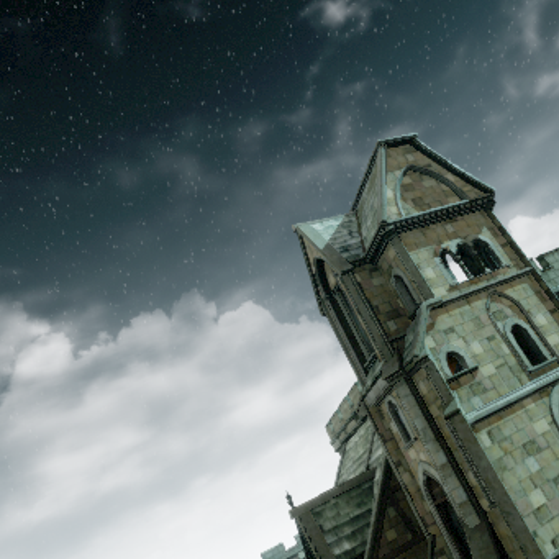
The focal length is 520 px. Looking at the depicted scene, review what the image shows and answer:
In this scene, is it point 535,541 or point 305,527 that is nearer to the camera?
point 535,541

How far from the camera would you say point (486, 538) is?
62.3 ft

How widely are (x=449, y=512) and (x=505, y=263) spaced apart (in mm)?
10824

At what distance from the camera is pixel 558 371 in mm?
20563

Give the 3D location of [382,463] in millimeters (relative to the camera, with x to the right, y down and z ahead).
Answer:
(5628, 9366, 28392)

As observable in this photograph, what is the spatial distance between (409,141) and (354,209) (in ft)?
17.4

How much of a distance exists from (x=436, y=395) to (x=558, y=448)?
4.58 metres

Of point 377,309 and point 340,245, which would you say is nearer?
point 377,309

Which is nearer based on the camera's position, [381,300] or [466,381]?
[466,381]

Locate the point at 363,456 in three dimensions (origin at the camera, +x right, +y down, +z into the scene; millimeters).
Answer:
(5568, 10904, 34410)

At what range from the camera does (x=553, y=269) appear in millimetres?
26283

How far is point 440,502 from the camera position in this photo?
22098mm

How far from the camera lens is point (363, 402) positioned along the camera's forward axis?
83.4ft

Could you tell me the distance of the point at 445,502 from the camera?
2187 centimetres

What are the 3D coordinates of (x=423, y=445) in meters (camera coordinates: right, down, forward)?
(5.85, 6.39, 21.18)

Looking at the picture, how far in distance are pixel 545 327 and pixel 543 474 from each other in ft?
20.2

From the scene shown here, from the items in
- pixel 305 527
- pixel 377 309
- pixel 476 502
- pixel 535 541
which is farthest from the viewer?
pixel 305 527

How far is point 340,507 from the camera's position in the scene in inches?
1127

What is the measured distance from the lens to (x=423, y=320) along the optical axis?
20.7m

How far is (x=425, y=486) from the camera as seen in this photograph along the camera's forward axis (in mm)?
22789

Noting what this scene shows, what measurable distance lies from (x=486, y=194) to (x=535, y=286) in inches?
199

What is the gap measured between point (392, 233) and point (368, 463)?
15.7 meters

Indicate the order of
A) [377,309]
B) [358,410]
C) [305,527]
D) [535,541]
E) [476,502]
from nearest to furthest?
[535,541] < [476,502] < [377,309] < [358,410] < [305,527]
